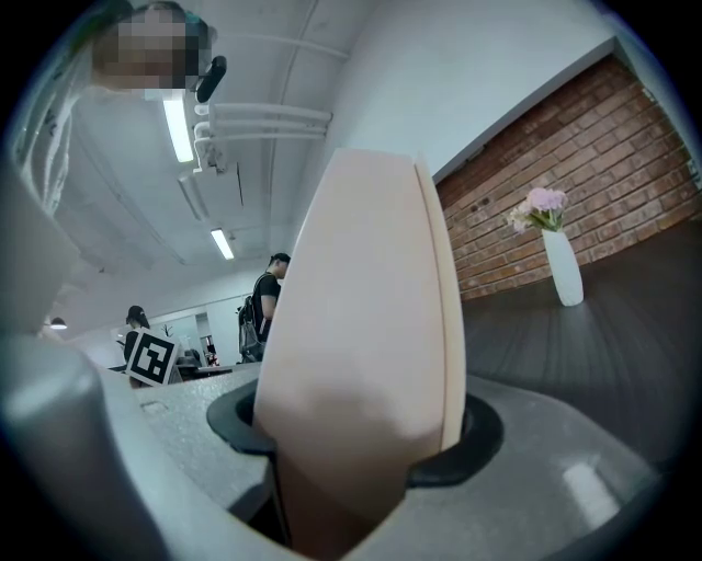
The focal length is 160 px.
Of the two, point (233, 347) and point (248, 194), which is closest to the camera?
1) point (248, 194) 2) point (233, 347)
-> 1
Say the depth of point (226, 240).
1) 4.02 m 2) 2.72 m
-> 2
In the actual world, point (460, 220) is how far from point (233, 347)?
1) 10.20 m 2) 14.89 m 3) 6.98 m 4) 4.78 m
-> 4
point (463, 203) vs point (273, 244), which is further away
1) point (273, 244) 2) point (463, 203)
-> 1
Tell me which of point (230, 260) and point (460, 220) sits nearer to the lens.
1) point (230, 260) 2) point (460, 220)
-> 2
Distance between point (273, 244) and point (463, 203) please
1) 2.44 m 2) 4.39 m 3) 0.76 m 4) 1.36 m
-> 2
